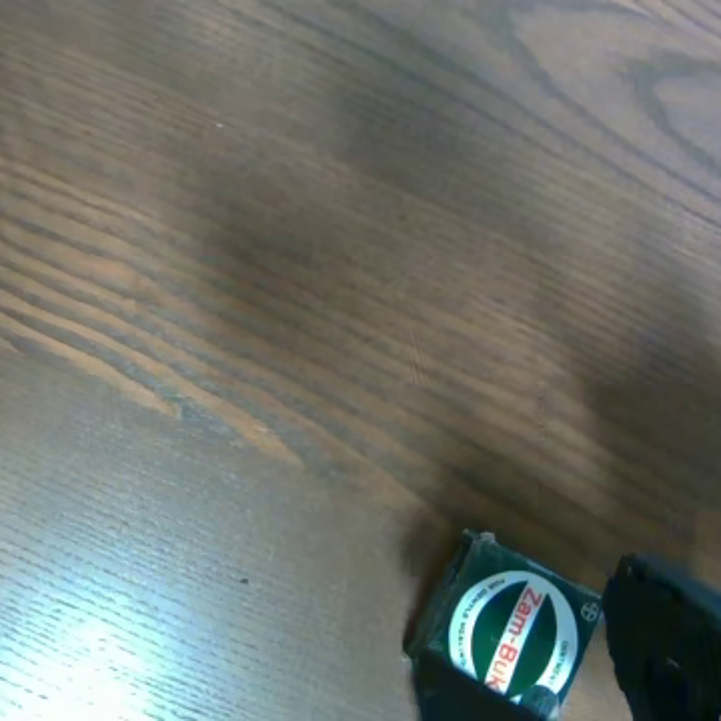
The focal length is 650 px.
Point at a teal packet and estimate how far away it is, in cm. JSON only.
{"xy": [507, 621], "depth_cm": 26.7}
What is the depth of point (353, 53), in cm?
32.5
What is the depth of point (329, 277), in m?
0.308
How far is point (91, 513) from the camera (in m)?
0.282
